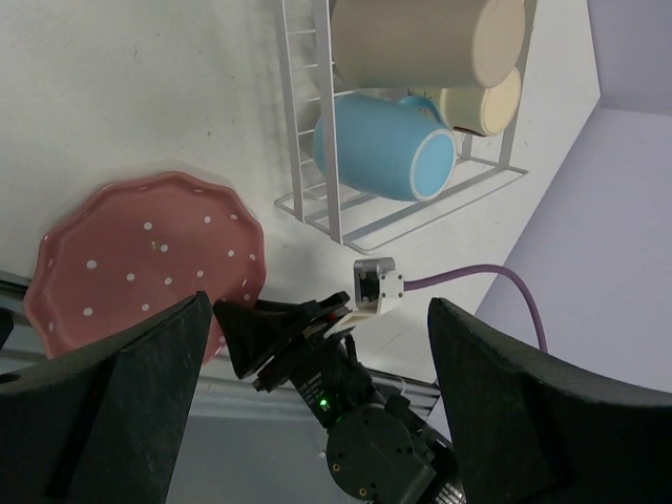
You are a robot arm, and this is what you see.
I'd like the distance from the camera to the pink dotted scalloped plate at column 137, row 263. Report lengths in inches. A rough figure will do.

~13 inches

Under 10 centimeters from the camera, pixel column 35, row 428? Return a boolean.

true

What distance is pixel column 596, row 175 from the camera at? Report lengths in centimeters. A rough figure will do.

~85 centimeters

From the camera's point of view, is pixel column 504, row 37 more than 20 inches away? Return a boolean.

false

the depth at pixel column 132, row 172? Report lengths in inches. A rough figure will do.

~13 inches

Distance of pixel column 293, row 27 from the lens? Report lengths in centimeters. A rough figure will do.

~36 centimeters

